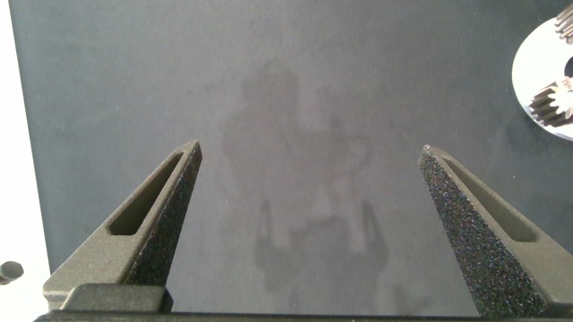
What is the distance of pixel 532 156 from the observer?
289 millimetres

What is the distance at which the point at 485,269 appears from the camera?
0.269 feet

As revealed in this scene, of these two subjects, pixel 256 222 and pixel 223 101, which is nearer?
pixel 256 222

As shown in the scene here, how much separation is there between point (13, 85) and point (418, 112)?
482 mm

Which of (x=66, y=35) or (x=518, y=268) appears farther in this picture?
(x=66, y=35)

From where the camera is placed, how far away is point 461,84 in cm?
30.7

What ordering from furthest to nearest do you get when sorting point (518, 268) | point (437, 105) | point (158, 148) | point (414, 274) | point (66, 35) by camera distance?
point (66, 35) → point (158, 148) → point (437, 105) → point (414, 274) → point (518, 268)

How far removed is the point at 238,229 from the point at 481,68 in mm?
310

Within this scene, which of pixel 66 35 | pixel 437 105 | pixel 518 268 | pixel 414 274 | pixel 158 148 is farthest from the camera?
pixel 66 35

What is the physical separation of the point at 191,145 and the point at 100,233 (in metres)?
0.049

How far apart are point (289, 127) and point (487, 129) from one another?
0.205 meters

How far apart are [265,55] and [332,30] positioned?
0.268ft

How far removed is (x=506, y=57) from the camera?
0.307 m

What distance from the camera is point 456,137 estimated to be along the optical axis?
0.299m

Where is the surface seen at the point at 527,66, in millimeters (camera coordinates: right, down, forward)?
(249, -97, 297)

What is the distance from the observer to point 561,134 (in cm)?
28.5

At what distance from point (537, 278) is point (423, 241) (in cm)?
24.0

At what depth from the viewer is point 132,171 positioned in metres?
0.326

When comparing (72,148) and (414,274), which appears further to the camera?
(72,148)

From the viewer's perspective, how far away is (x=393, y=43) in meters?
0.321

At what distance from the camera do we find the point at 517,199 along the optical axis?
0.284m

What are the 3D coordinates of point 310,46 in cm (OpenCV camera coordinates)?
(2.7, -13.0, 33.0)

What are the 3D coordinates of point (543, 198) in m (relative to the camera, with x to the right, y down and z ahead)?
(0.252, 0.037, 0.282)
